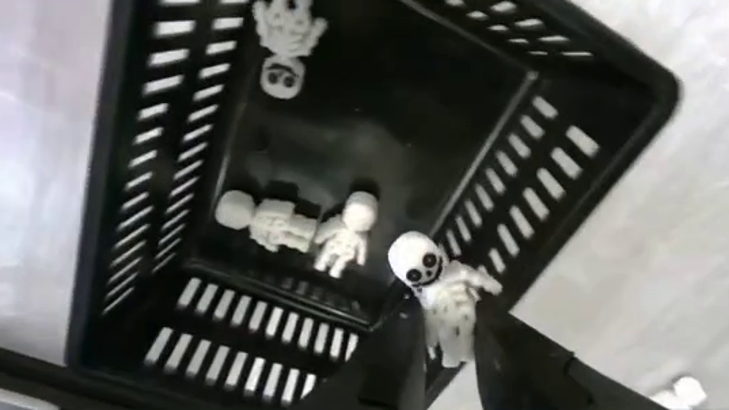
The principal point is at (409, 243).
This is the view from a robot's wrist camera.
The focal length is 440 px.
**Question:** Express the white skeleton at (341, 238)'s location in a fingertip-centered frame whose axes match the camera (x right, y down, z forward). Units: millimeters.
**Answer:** (-35, -21, 51)

